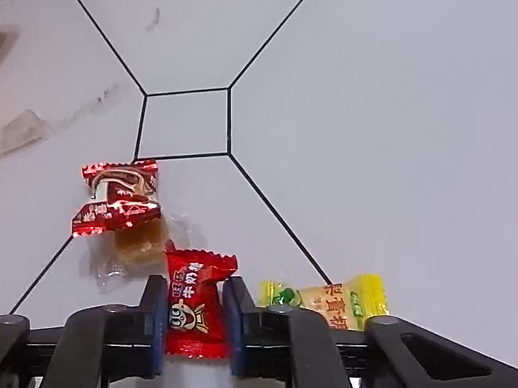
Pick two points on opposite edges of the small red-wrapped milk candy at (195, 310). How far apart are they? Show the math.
True size ~ 3.4 cm
Opposite edges: (191, 358), (202, 250)
Size in pixels = sqrt((202 - 191)**2 + (358 - 250)**2) = 109 px
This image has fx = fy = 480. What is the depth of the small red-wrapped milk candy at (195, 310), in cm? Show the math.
Distance from the camera = focal length * true size / size in pixels = 480 * 3.4 / 109 = 15.0 cm
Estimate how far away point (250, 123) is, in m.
0.23
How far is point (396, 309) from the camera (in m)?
0.16
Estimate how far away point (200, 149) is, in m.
0.22
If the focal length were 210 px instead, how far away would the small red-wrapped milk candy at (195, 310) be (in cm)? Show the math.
Distance from the camera = focal length * true size / size in pixels = 210 * 3.4 / 109 = 6.6 cm
